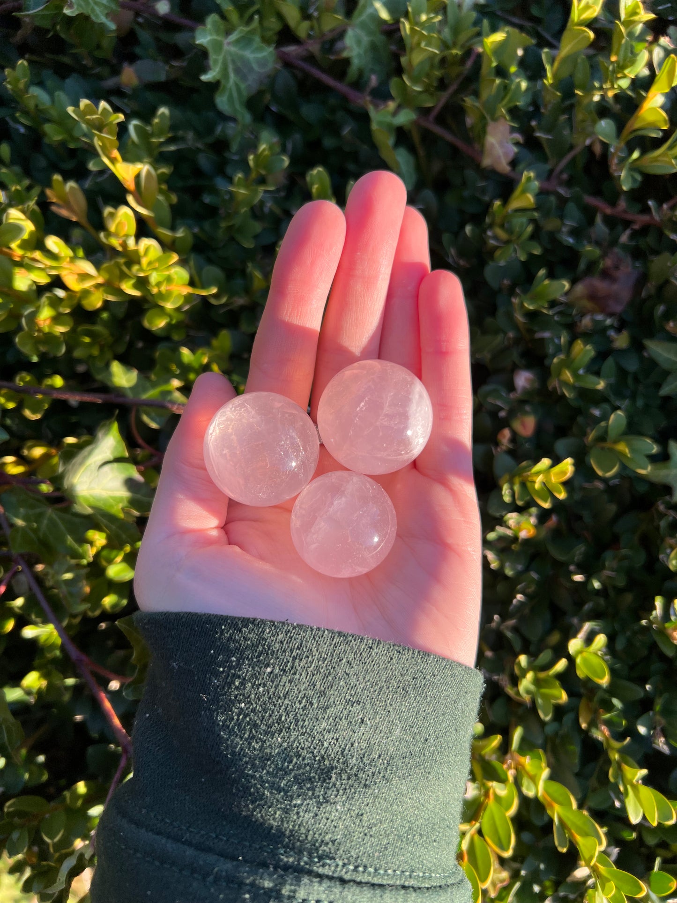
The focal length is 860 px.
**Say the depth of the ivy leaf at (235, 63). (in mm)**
367

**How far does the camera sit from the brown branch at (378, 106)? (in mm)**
384

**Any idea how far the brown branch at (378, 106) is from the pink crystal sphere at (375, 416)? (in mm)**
144

